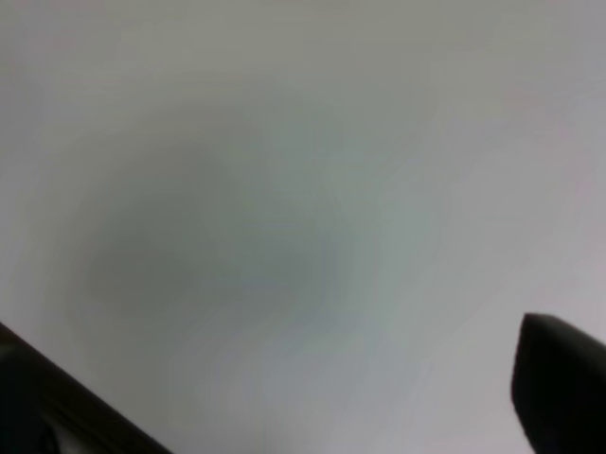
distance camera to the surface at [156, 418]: 310 millimeters
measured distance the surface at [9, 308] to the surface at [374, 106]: 249 millimeters
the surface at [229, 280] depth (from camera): 337 millimeters
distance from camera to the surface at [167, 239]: 344 millimeters
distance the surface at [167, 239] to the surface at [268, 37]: 155 millimeters
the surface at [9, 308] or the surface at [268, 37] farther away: the surface at [268, 37]
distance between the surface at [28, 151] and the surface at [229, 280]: 152 millimeters
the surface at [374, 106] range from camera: 375 millimeters
